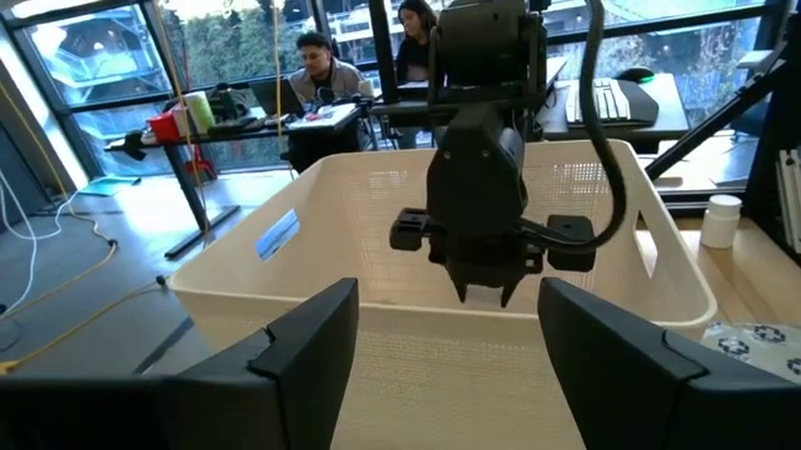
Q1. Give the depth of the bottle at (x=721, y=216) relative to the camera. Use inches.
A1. About 22.4 inches

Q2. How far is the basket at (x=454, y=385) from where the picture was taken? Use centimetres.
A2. About 26.3 centimetres

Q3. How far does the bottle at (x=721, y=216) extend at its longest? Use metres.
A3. About 0.077 metres

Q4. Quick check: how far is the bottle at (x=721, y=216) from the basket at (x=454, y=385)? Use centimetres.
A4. About 53.1 centimetres

